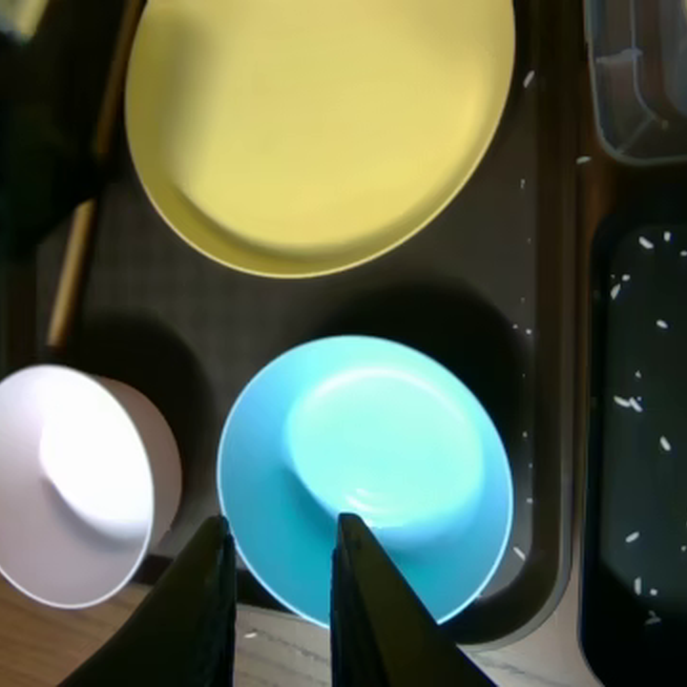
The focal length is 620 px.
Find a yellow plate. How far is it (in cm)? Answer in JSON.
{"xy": [315, 105], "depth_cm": 29.5}
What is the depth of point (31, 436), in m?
0.344
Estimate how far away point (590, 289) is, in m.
0.252
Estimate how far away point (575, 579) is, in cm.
25.5
